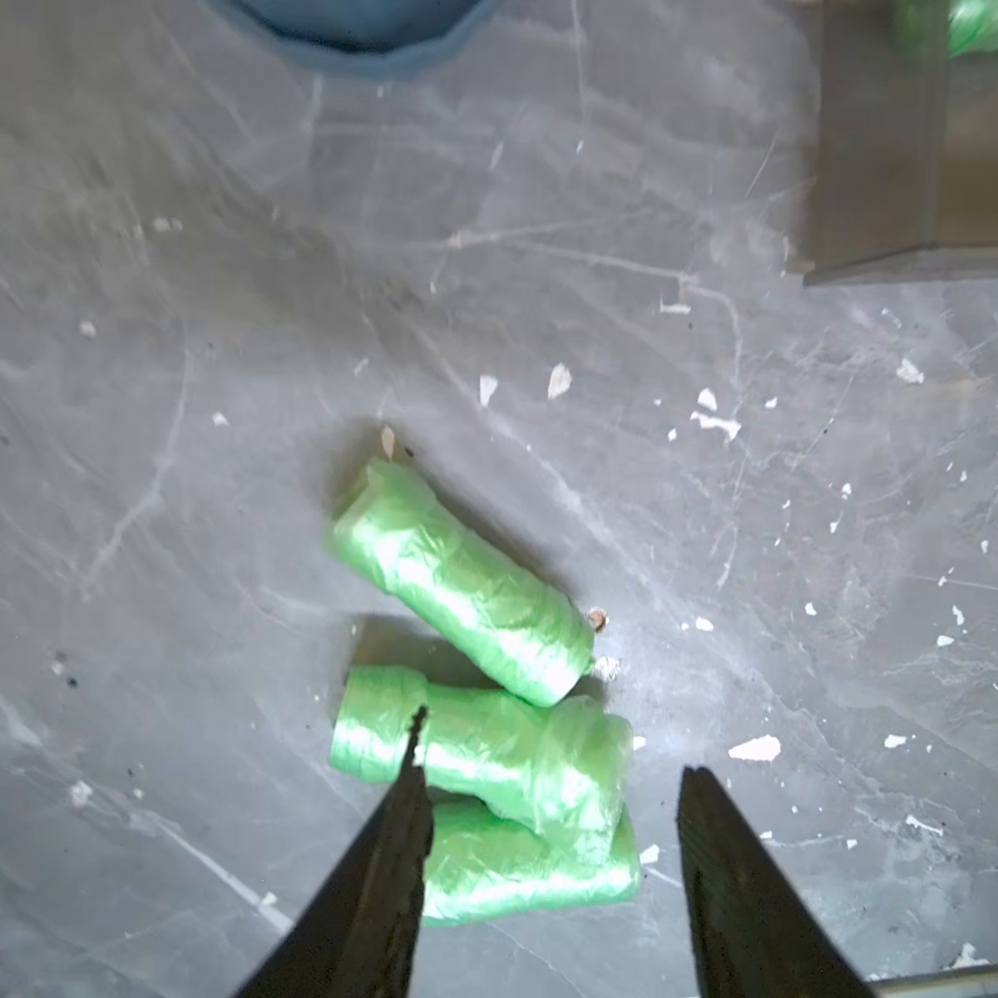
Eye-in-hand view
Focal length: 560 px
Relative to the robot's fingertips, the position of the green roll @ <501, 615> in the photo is higher.
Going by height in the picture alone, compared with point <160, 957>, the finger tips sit higher.
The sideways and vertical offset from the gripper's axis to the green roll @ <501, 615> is 1.7 cm to the left and 4.3 cm down.
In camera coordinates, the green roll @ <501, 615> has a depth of 20.2 cm.
